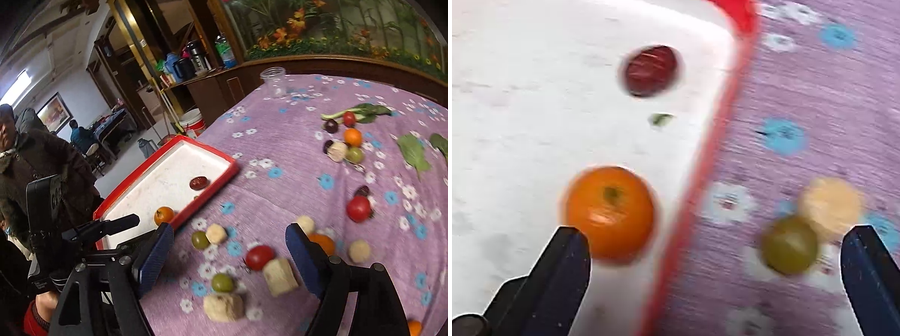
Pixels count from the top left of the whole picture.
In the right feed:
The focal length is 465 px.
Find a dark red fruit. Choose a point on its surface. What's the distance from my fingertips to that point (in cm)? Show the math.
Where the fingertips would meet: pixel (713, 234), depth: about 13.1 cm
Dark red fruit: pixel (651, 70), depth: about 21.6 cm
Ahead = object depth - fingertip depth = 21.6 - 13.1 = 8.5 cm
Right of the fingertips: about -3.0 cm
Down from the fingertips: about -5.5 cm
Straight-line distance = sqrt(ahead^2 + right^2 + down^2) = sqrt(8.5^2 + (-3.0)^2 + (-5.5)^2) = 10.6 cm
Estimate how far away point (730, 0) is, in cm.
25.8
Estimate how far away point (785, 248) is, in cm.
17.4
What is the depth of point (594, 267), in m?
0.17
